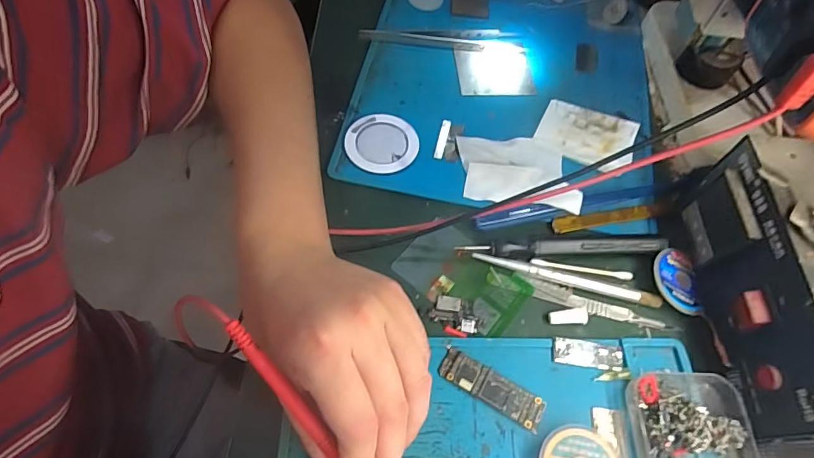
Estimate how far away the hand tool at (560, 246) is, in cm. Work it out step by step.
Edge pixels: (454, 249), (669, 244)
Real size parallel to the image plane ≈ 14.8 cm
Size in pixels = √((669 - 454)² + (249 - 244)²) = 215 px
Focal length ≈ 450 px
Depth = focal length × real size / size in pixels = 450 × 14.8 / 215 = 31.0 cm
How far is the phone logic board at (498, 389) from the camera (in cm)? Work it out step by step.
Edge pixels: (442, 359), (541, 418)
Real size parallel to the image plane ≈ 6.9 cm
Size in pixels = √((541 - 442)² + (418 - 359)²) = 115 px
Depth = focal length × real size / size in pixels = 450 × 6.9 / 115 = 27.0 cm
